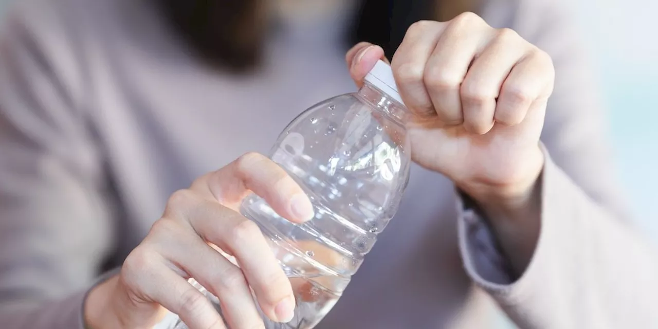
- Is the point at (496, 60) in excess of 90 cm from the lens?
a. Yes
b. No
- b.
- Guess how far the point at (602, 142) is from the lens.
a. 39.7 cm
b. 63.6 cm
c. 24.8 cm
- b.
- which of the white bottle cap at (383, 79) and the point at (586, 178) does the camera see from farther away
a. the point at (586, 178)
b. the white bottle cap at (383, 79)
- a.
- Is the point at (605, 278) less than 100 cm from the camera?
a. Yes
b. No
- a.
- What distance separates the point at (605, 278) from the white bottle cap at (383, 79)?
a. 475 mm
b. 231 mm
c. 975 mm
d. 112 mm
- b.
